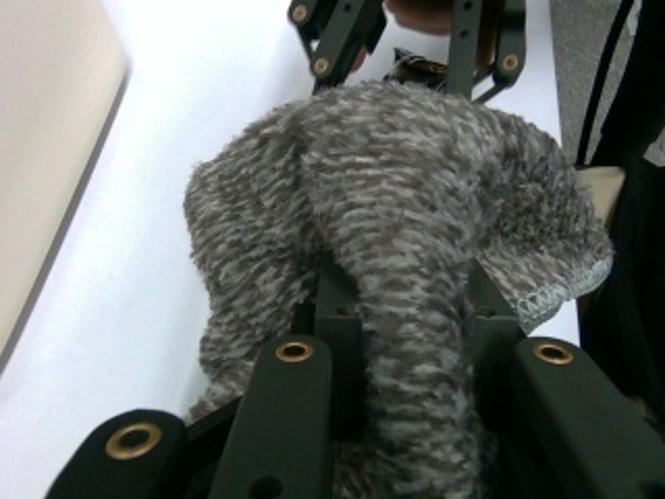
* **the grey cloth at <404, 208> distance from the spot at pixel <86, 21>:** 0.26 metres
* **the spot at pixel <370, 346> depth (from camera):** 0.08 metres
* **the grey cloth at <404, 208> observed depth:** 0.08 metres
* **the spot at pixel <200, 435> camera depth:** 0.07 metres
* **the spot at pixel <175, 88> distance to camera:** 0.30 metres
